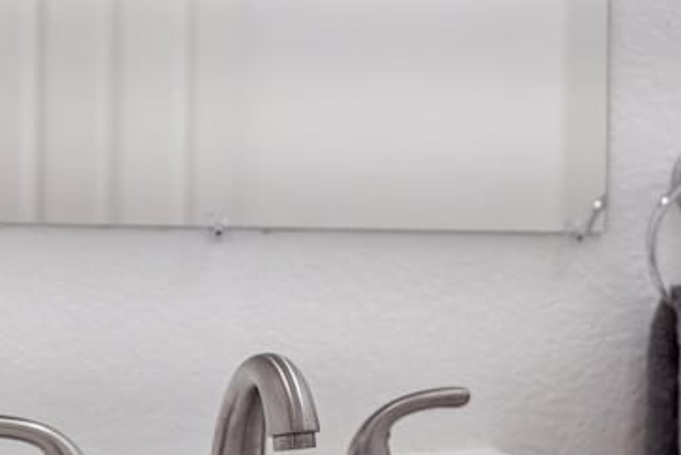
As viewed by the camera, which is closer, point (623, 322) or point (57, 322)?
point (57, 322)

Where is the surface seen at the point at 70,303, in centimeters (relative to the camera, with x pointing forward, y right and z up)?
(82, -23, -6)

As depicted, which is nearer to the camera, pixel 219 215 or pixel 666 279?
pixel 219 215

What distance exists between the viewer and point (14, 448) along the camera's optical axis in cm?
80

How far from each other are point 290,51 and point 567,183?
0.31 m

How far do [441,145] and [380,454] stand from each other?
322mm

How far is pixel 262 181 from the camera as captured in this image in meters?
0.89

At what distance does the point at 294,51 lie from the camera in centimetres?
91

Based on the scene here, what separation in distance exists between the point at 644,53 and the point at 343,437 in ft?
1.70

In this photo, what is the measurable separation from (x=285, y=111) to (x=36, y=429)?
1.20ft

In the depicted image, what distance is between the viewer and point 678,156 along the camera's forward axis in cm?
104

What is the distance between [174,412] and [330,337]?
158mm

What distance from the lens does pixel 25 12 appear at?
2.72 feet

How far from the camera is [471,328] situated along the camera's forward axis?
3.14 ft

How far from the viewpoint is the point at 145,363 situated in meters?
0.84

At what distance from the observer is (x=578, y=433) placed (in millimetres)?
990

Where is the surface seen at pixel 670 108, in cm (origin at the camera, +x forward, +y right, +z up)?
(105, 36, 13)

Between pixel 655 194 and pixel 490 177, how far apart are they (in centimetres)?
20

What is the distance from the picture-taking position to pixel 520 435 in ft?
3.18

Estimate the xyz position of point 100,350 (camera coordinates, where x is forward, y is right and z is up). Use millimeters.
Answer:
(830, -203, -105)
